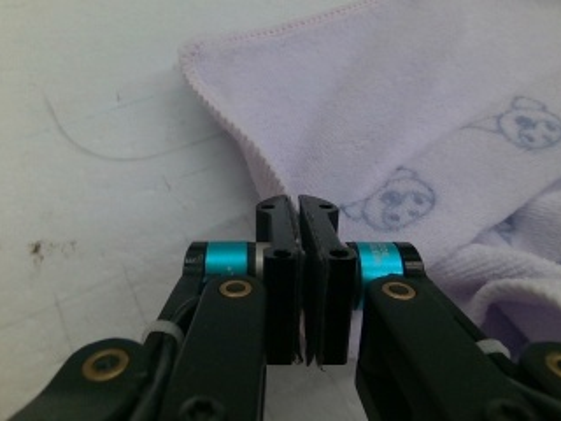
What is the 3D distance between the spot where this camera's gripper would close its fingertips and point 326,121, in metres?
0.045

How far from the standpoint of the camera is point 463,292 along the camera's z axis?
10.2 cm

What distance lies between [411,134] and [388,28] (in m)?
0.060

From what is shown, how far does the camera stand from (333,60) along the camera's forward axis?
153 mm

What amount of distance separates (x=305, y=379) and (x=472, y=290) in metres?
0.050

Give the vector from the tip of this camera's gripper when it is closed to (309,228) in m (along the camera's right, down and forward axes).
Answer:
(0.004, -0.003, -0.025)

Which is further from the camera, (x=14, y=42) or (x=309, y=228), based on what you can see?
(x=14, y=42)

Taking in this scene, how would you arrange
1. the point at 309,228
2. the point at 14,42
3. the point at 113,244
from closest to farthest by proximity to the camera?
the point at 309,228
the point at 113,244
the point at 14,42

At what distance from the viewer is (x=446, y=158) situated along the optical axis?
0.133 m

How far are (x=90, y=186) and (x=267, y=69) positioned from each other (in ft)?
0.249

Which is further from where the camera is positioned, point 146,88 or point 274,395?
point 146,88

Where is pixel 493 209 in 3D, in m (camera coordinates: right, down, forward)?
(0.065, 0.000, 0.121)

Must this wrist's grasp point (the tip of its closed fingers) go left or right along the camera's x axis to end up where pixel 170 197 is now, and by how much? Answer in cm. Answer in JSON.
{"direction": "left", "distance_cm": 3.7}

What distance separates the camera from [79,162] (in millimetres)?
119

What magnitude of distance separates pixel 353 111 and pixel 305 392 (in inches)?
3.69

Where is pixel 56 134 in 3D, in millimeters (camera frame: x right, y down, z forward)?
(-74, -25, 122)

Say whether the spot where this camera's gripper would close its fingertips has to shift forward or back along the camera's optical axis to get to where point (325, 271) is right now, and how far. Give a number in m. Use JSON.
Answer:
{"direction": "back", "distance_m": 0.037}

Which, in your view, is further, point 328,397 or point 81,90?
point 81,90

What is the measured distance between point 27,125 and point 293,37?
10.4cm

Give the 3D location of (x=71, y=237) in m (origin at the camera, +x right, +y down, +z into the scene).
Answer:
(-0.062, 0.008, 0.109)

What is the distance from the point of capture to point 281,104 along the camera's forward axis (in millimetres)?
134

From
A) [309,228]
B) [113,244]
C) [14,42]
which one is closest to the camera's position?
[309,228]

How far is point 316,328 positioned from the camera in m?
0.082

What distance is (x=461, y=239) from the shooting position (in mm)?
111

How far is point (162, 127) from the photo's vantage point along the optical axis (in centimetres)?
13.0

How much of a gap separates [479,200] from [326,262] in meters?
0.070

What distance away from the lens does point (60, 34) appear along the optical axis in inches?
5.46
